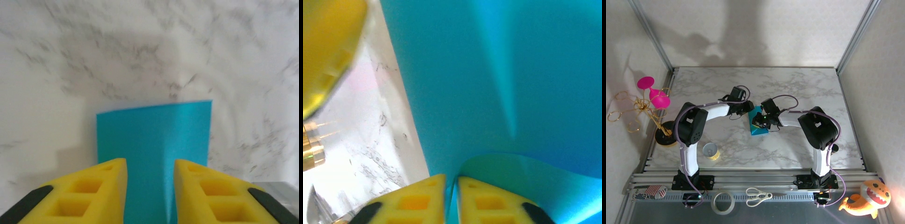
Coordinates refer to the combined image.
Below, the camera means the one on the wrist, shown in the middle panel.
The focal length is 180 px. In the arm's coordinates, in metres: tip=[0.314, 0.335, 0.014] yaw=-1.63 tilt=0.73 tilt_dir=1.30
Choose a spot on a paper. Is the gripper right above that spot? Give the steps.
Paper: at (490, 70)
Going straight down, the gripper lands at: (456, 182)
Offset right in the picture ≈ 0.016 m
Offset up in the picture ≈ 0.057 m
Picture right, in the arm's axes = (cos(yaw), sin(yaw)) = (cos(-1.63), sin(-1.63)) = (-0.059, -0.998)
Picture up, in the arm's axes = (-sin(yaw), cos(yaw)) = (0.998, -0.059)
Move = offset right × picture right + offset up × picture up = 0.016 × (-0.059, -0.998) + 0.057 × (0.998, -0.059) = (0.056, -0.019) m
New position = tip + move = (0.314, 0.335) + (0.056, -0.019) = (0.370, 0.316) m
Length of the move = √(0.056² + (-0.019)²) = 0.059 m
Lined up (within 0.02 m)? 0.059 ≥ 0.02, so no
